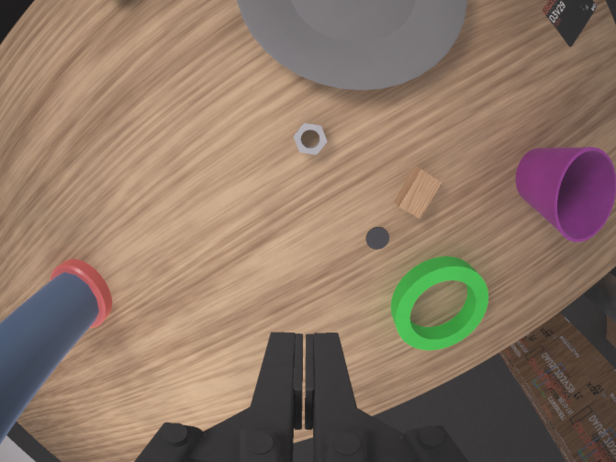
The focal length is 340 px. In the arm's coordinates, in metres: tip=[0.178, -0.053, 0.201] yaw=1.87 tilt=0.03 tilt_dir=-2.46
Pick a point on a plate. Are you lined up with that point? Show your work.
Plate: pixel (353, 19)
Going straight down, the gripper lands at: (308, 176)
Offset right in the image ≈ 0.038 m
Offset up in the image ≈ 0.145 m
Image right, in the arm's axes = (cos(yaw), sin(yaw)) = (cos(1.87), sin(1.87)) = (-0.295, 0.956)
Image up, in the arm's axes = (-sin(yaw), cos(yaw)) = (-0.956, -0.295)
Move = offset right × image right + offset up × image up = 0.038 × (-0.295, 0.956) + 0.145 × (-0.956, -0.295) = (-0.150, -0.006) m
Target = tip + move = (0.178, -0.053) + (-0.150, -0.006) = (0.028, -0.059) m
Distance to move = √((-0.150)² + (-0.006)²) = 0.150 m
Lined up (within 0.02 m)? 0.150 ≥ 0.02, so no
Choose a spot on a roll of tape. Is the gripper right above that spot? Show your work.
Roll of tape: pixel (426, 279)
Going straight down, the gripper lands at: (308, 176)
Offset right in the image ≈ 0.118 m
Offset up in the image ≈ -0.094 m
Image right, in the arm's axes = (cos(yaw), sin(yaw)) = (cos(1.87), sin(1.87)) = (-0.295, 0.956)
Image up, in the arm's axes = (-sin(yaw), cos(yaw)) = (-0.956, -0.295)
Move = offset right × image right + offset up × image up = 0.118 × (-0.295, 0.956) + (-0.094) × (-0.956, -0.295) = (0.055, 0.141) m
Target = tip + move = (0.178, -0.053) + (0.055, 0.141) = (0.233, 0.088) m
Distance to move = √(0.055² + 0.141²) = 0.151 m
Lined up (within 0.02 m)? 0.151 ≥ 0.02, so no
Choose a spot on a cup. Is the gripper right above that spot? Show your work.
Cup: pixel (576, 189)
Going straight down, the gripper lands at: (308, 176)
Offset right in the image ≈ 0.279 m
Offset up in the image ≈ 0.007 m (measured parallel to the ground, though from here the point appears below the landing spot)
Image right, in the arm's axes = (cos(yaw), sin(yaw)) = (cos(1.87), sin(1.87)) = (-0.295, 0.956)
Image up, in the arm's axes = (-sin(yaw), cos(yaw)) = (-0.956, -0.295)
Move = offset right × image right + offset up × image up = 0.279 × (-0.295, 0.956) + 0.007 × (-0.956, -0.295) = (-0.089, 0.265) m
Target = tip + move = (0.178, -0.053) + (-0.089, 0.265) = (0.089, 0.212) m
Distance to move = √((-0.089)² + 0.265²) = 0.280 m
Lined up (within 0.02 m)? 0.280 ≥ 0.02, so no
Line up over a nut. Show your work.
Nut: pixel (315, 148)
Going straight down, the gripper lands at: (308, 176)
Offset right in the image ≈ 0.006 m
Offset up in the image ≈ 0.029 m
Image right, in the arm's axes = (cos(yaw), sin(yaw)) = (cos(1.87), sin(1.87)) = (-0.295, 0.956)
Image up, in the arm's axes = (-sin(yaw), cos(yaw)) = (-0.956, -0.295)
Move = offset right × image right + offset up × image up = 0.006 × (-0.295, 0.956) + 0.029 × (-0.956, -0.295) = (-0.029, -0.003) m
Target = tip + move = (0.178, -0.053) + (-0.029, -0.003) = (0.149, -0.056) m
Distance to move = √((-0.029)² + (-0.003)²) = 0.029 m
Lined up already (within 0.02 m)? 0.029 ≥ 0.02, so no
